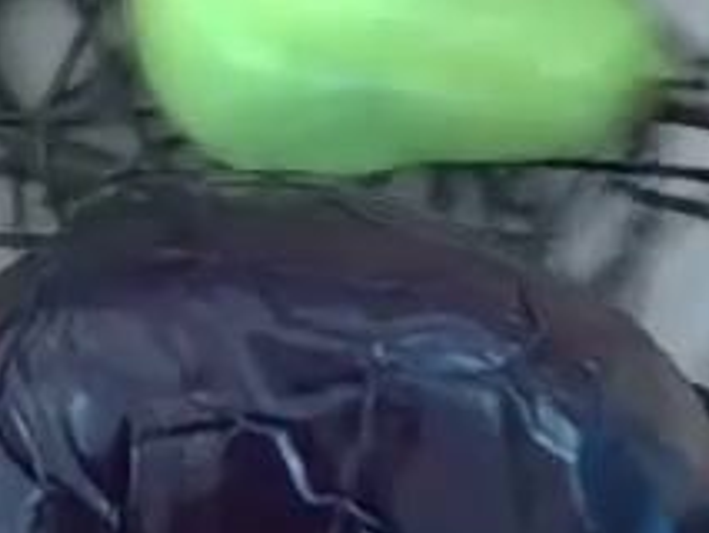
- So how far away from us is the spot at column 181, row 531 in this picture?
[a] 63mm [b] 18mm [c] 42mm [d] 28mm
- a
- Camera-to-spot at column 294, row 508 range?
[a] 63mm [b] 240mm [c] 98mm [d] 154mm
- a
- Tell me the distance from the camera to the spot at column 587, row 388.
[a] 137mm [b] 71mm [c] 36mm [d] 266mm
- b
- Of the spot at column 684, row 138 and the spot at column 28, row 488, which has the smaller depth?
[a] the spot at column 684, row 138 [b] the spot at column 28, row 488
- b
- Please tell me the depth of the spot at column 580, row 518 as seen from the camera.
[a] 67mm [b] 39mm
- a
